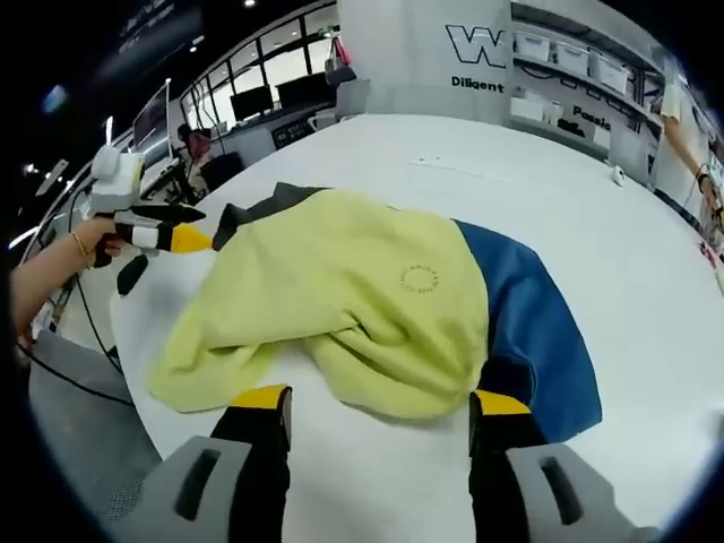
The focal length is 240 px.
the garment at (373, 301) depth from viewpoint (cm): 18.3
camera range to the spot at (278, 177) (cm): 44.8
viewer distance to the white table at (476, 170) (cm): 38.0
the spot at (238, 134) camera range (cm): 167.6
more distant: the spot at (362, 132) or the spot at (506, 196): spot at (362, 132)
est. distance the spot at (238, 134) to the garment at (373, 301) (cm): 245.9
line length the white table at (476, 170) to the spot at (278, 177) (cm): 40.2
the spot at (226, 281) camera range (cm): 22.5
